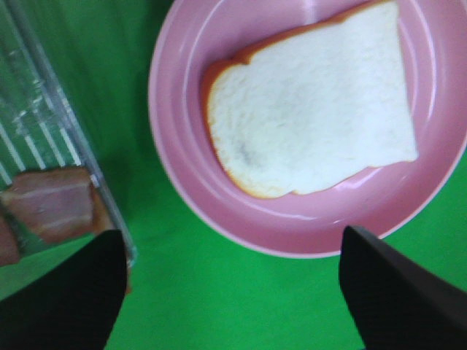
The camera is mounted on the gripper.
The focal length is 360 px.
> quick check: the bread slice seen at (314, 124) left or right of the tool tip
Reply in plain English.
From the hand's current position, the bread slice seen at (314, 124) is to the right.
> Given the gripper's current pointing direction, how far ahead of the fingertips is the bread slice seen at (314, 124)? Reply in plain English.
The approach-axis offset between the TCP and the bread slice seen at (314, 124) is 113mm.
